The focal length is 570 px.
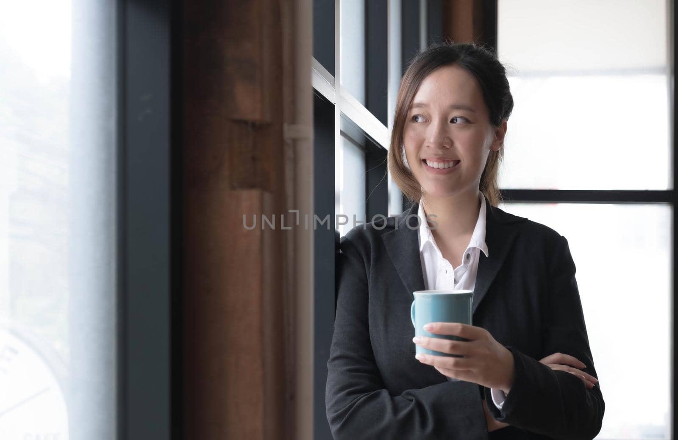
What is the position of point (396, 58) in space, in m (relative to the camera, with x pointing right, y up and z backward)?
(0.24, 0.66, -2.31)

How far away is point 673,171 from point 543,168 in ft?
2.00

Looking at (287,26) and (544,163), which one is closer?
(287,26)

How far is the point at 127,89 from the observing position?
0.60m

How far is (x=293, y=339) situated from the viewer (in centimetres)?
66

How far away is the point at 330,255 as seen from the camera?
1131mm

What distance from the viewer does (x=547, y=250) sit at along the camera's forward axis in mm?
1135

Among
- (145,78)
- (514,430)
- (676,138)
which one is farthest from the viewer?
(676,138)

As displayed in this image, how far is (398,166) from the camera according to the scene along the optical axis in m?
1.22

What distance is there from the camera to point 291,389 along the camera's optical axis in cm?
65

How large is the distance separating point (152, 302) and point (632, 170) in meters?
2.75

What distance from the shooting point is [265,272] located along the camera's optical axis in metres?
0.61

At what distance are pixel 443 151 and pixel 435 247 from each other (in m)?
0.19

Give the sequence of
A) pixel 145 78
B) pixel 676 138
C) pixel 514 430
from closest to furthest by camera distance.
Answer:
1. pixel 145 78
2. pixel 514 430
3. pixel 676 138

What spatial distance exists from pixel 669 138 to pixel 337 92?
7.37ft

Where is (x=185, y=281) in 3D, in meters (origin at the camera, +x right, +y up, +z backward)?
(-0.16, -0.07, -0.60)

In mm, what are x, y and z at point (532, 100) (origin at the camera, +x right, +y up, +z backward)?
(975, 602, -2855)

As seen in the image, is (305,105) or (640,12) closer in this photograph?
(305,105)

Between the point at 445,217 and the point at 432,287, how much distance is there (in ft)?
0.50

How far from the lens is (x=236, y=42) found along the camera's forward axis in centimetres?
59

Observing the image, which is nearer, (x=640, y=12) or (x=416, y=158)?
(x=416, y=158)

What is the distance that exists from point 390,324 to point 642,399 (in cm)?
229

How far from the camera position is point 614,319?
2.81 metres
